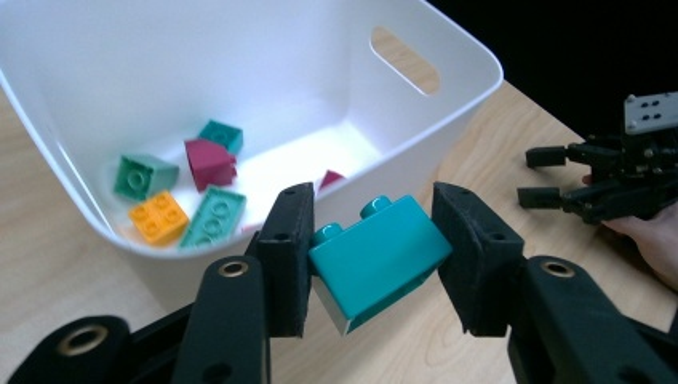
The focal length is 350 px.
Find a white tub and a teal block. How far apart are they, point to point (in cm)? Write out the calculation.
White tub: pixel (448, 47), depth ~ 26.4 cm
Teal block: pixel (376, 258), depth ~ 8.7 cm
Gap across the image ~ 14.7 cm
Depth gap = 26.4 - 8.7 = 17.7 cm
Distance = sqrt(gap across the image**2 + depth gap**2) = sqrt(14.7**2 + 17.7**2) = 23.0 cm
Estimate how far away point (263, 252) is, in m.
0.073
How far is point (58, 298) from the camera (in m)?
0.229
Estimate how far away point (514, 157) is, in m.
0.420
